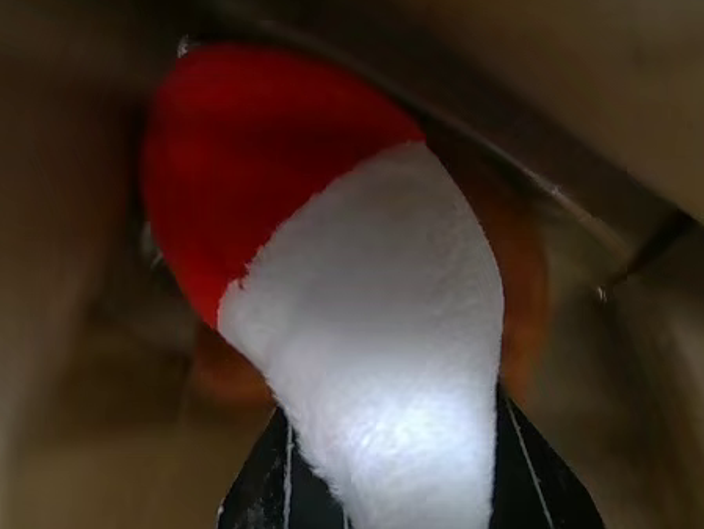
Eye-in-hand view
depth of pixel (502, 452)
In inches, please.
It's about 2.7 in away.
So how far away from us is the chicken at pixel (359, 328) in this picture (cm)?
Somewhere near 7.1 cm.
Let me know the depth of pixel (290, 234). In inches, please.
Roughly 3.3 in.
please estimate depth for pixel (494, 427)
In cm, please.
It's about 7.1 cm away.
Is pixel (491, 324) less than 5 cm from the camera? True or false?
False.
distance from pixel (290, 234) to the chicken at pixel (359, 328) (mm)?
Estimated: 19 mm.
